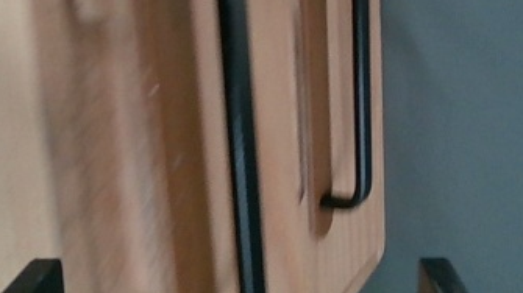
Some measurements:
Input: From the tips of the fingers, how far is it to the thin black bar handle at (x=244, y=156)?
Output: 7.7 cm
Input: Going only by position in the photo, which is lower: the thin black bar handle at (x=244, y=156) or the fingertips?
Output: the fingertips
